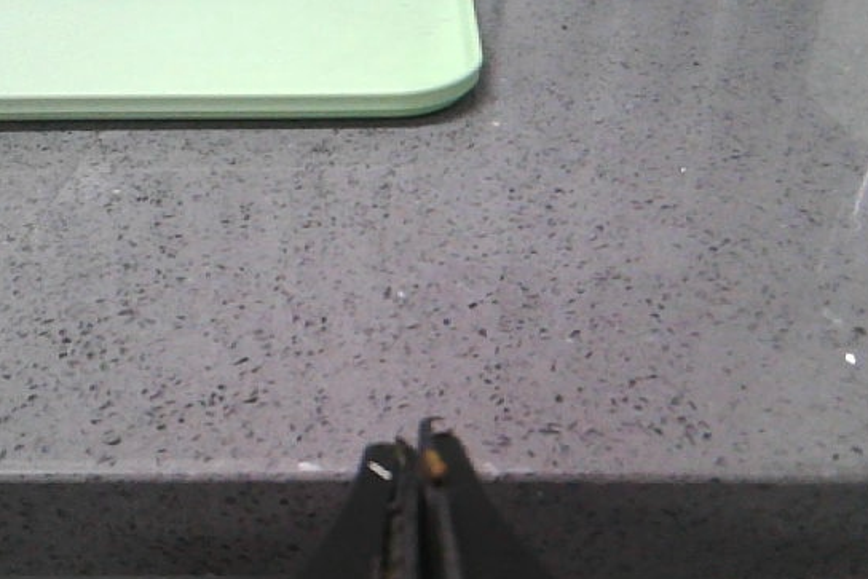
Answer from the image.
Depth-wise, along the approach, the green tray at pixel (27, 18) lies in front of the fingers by 31 cm.
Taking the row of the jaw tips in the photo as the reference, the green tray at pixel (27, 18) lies above it.
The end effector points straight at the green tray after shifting 19 cm left and 6 cm up.
